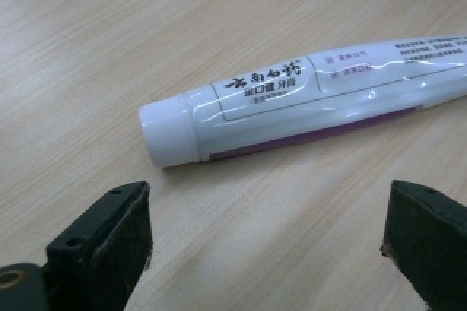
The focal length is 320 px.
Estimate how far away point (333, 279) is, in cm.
12.1
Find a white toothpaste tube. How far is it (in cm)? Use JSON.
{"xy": [288, 104], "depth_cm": 13.1}
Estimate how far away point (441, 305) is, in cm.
7.2
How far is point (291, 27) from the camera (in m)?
0.187
